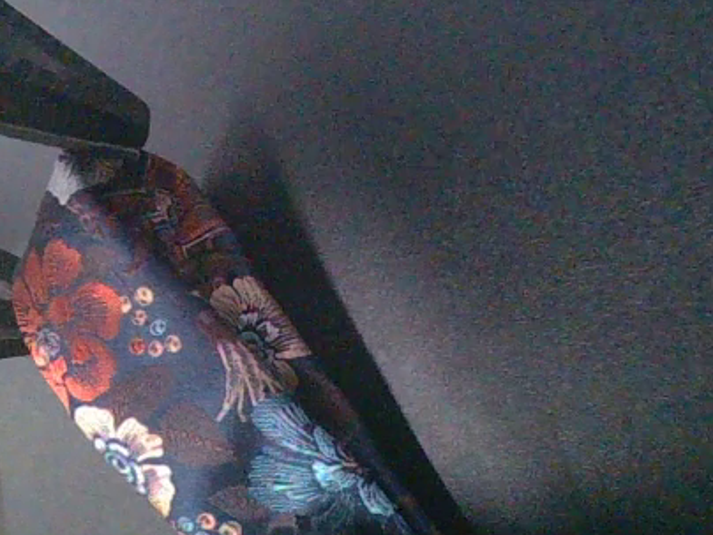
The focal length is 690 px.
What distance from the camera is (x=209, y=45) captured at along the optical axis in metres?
0.132

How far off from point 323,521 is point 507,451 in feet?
0.086

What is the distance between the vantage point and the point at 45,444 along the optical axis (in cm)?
18.8

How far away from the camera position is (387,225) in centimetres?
9.9

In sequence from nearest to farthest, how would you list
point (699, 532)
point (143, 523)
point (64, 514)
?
point (699, 532), point (143, 523), point (64, 514)

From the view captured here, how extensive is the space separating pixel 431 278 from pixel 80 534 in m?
0.132

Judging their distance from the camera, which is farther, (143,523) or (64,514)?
(64,514)

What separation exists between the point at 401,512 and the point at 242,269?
45mm

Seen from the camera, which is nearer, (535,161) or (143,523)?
(535,161)

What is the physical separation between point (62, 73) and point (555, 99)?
7.5cm

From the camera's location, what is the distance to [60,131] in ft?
0.353

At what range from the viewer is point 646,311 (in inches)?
2.91

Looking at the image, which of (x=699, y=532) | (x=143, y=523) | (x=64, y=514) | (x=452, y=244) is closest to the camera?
(x=699, y=532)

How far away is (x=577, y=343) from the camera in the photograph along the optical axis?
0.079 metres

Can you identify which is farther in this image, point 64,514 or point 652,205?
point 64,514

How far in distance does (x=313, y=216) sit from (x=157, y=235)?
2.5 cm

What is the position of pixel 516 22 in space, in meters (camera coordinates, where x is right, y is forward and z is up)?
(0.019, 0.086, 0.029)

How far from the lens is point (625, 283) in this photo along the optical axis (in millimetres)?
76

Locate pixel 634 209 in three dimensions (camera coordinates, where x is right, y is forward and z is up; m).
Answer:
(0.029, 0.075, 0.006)

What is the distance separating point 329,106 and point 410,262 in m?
0.029

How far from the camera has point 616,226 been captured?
76 mm

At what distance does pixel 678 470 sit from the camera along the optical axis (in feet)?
0.232

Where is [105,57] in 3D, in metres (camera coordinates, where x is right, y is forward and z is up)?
(-0.060, 0.164, 0.050)
